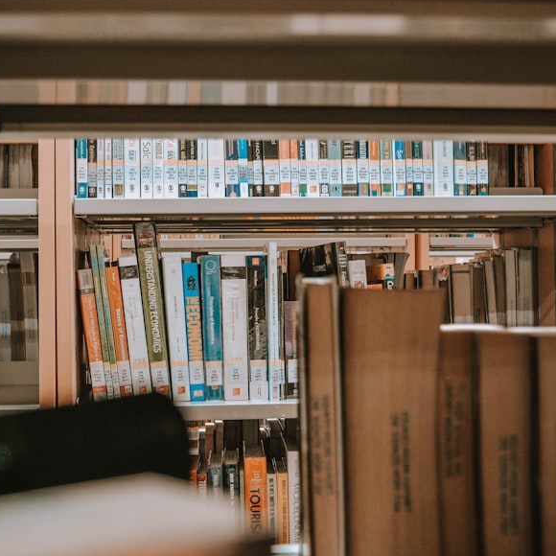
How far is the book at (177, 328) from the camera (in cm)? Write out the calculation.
Edges: (171, 252), (180, 402)
True span ≈ 35.9 cm
Apparent span = √((180 − 171)² + (402 − 252)²) = 150 px
Focal length ≈ 600 px
Distance from the camera = focal length × true span ÷ apparent span = 600 × 35.9 ÷ 150 = 143.6 cm
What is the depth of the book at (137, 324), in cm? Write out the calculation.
Edges: (126, 256), (143, 393)
True span ≈ 33.2 cm
Apparent span = √((143 − 126)² + (393 − 256)²) = 138 px
Distance from the camera = focal length × true span ÷ apparent span = 600 × 33.2 ÷ 138 = 144.3 cm
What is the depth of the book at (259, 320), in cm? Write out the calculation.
Edges: (256, 255), (259, 401)
True span ≈ 36.0 cm
Apparent span = √((259 − 256)² + (401 − 255)²) = 146 px
Distance from the camera = focal length × true span ÷ apparent span = 600 × 36.0 ÷ 146 = 147.9 cm
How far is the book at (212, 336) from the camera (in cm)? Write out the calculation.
Edges: (209, 254), (213, 400)
True span ≈ 35.3 cm
Apparent span = √((213 − 209)² + (400 − 254)²) = 146 px
Distance from the camera = focal length × true span ÷ apparent span = 600 × 35.3 ÷ 146 = 145.1 cm
